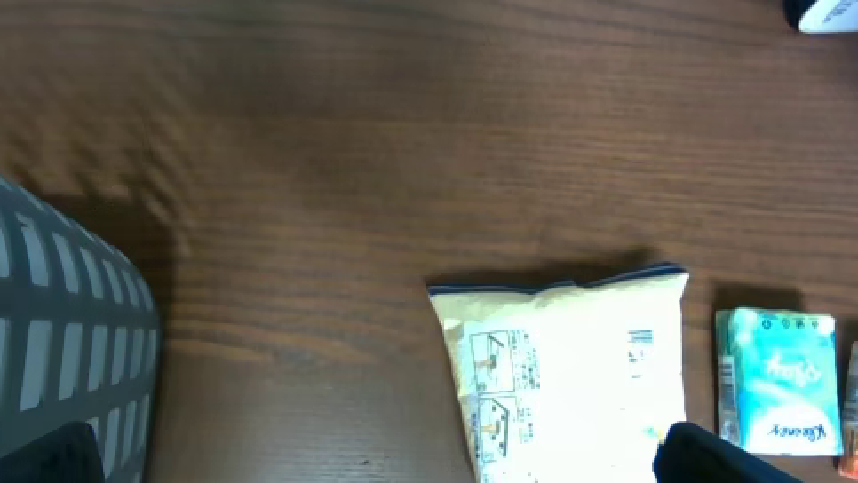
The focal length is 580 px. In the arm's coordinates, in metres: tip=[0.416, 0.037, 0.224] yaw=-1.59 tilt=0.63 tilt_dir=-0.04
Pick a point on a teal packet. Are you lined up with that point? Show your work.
Teal packet: pixel (778, 395)
Going straight down, the gripper lands at: (363, 383)
Error right in the picture ≈ 0.211 m
Error up in the picture ≈ -0.002 m
Picture right, in the arm's axes = (cos(yaw), sin(yaw)) = (cos(-1.59), sin(-1.59)) = (-0.019, -1.000)
Picture up, in the arm's axes = (-sin(yaw), cos(yaw)) = (1.000, -0.019)
Move = error right × picture right + error up × picture up = 0.211 × (-0.019, -1.000) + (-0.002) × (1.000, -0.019) = (-0.006, -0.211) m
Target = tip + move = (0.416, 0.037) + (-0.006, -0.211) = (0.410, -0.174) m
Distance to move = √((-0.006)² + (-0.211)²) = 0.211 m
Lined up (within 0.02 m)? 0.211 ≥ 0.02, so no
